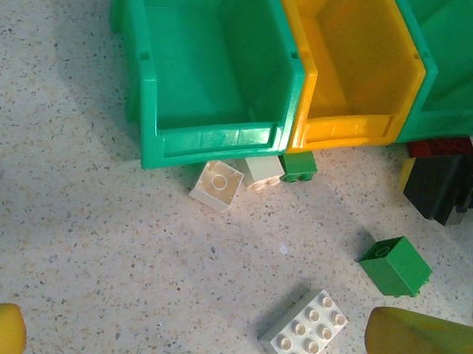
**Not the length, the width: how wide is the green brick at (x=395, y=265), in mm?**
My estimate is 43 millimeters.

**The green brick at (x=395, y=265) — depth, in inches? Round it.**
11 inches from the camera.

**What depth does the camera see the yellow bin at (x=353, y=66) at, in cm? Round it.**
It's roughly 34 centimeters from the lens.

